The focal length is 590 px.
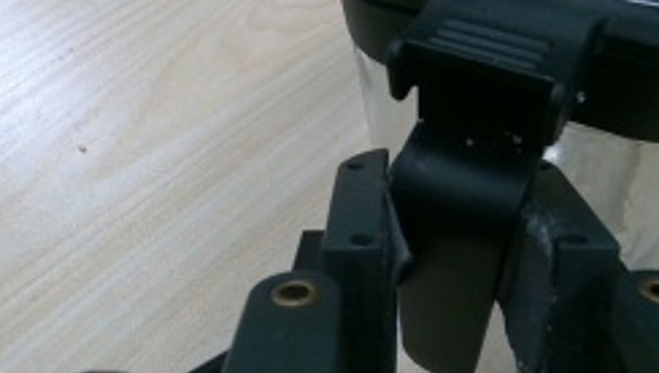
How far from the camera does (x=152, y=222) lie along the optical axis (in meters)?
0.177

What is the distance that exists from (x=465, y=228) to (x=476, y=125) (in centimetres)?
1.3

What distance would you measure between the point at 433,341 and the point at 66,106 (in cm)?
16.5

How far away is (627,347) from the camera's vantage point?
6.1 centimetres

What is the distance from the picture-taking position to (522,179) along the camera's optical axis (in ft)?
0.227

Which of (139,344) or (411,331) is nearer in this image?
(411,331)

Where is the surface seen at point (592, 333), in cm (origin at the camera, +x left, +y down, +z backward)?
(-3.2, 1.8, -7.0)

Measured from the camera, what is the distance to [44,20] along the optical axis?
238 mm

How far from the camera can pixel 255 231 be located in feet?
0.557

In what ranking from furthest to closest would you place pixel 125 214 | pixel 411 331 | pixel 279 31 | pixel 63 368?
pixel 279 31, pixel 125 214, pixel 63 368, pixel 411 331

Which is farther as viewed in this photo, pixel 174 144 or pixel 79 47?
pixel 79 47

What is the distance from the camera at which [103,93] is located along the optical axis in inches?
8.27

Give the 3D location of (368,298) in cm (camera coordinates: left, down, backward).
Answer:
(-0.5, 1.4, -7.3)

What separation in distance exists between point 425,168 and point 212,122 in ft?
0.439

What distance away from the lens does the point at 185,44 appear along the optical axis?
0.218m

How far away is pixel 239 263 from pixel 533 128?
111 millimetres

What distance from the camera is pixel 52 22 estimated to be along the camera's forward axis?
0.236 metres

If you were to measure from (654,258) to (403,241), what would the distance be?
0.098m

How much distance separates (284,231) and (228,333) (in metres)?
0.031

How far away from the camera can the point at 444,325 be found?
88mm

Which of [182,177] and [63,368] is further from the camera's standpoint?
[182,177]

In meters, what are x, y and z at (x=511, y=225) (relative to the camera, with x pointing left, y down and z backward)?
(-0.023, 0.005, -0.071)

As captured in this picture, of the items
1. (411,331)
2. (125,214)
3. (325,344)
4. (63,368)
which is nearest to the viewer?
(325,344)
